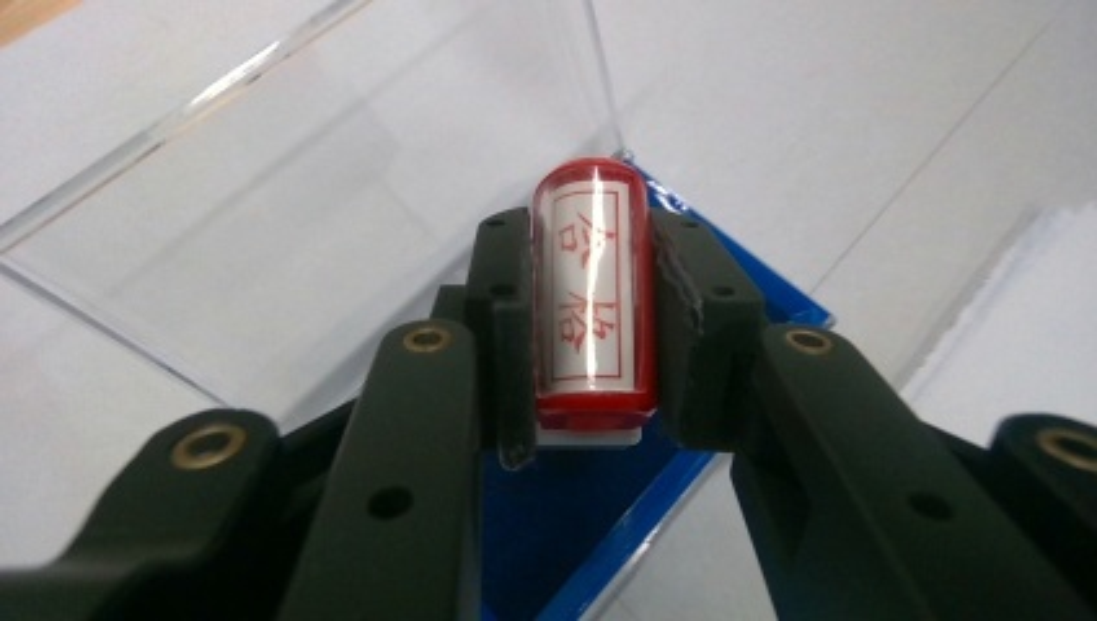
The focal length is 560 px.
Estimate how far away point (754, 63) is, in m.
0.22
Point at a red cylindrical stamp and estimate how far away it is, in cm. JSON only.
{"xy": [591, 228], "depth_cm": 10.4}
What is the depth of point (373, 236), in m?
0.19
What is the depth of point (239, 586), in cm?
5.4
